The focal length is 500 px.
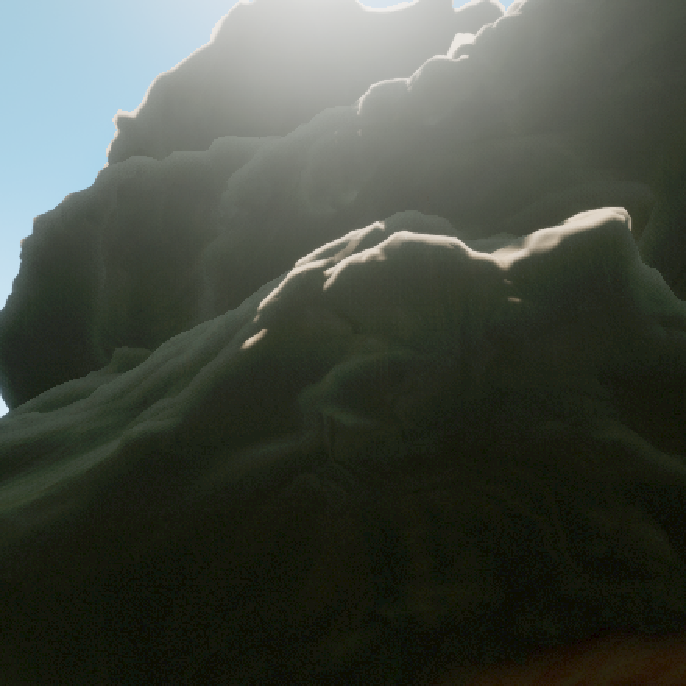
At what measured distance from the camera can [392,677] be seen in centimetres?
854

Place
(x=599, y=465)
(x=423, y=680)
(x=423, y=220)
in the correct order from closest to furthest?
(x=599, y=465) → (x=423, y=680) → (x=423, y=220)

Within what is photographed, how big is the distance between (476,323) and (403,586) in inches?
195

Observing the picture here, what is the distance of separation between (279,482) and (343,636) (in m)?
2.94

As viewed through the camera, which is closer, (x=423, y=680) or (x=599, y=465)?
(x=599, y=465)

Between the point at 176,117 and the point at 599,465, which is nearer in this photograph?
the point at 599,465

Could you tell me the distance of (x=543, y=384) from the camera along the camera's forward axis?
8097 mm

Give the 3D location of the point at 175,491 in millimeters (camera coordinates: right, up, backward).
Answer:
(-2944, -2618, -9006)

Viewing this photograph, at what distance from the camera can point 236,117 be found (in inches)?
1730

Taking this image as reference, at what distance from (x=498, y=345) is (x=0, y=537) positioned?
8945mm

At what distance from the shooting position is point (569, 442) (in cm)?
776

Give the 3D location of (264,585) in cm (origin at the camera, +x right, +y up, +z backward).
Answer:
(-142, -443, -931)

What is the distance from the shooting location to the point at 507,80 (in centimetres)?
1923

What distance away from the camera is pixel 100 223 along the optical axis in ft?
94.2

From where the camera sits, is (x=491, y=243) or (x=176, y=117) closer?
(x=491, y=243)

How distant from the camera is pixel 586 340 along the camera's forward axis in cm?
804

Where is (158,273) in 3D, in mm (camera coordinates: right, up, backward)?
(-9645, 3683, -26508)

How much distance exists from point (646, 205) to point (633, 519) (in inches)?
377

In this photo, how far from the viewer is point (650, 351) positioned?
26.0 ft

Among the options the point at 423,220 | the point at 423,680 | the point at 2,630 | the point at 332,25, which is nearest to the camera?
the point at 2,630

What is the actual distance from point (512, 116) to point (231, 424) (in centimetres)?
1694

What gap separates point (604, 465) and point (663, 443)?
200 cm

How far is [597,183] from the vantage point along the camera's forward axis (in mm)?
14487
